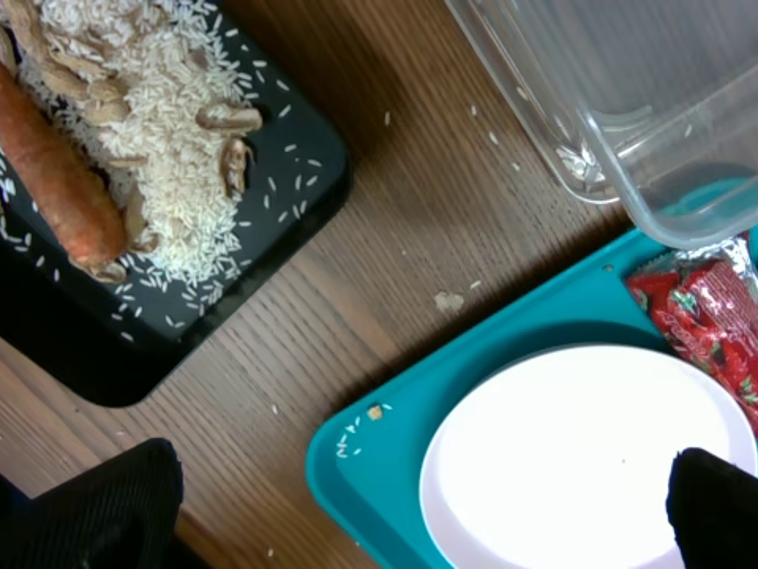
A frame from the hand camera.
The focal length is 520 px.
- Please find the distance between the plate @ [556, 444] and the gripper's fingertips.
- 222 millimetres
- Next target the carrot @ [65, 187]: what gripper-frame move gets the fingertips there?
- 159 millimetres to the left; 12 millimetres up; 149 millimetres forward
- How far past the fingertips, in the pointing direction, is the black tray @ [48, 315]?
- 161 millimetres
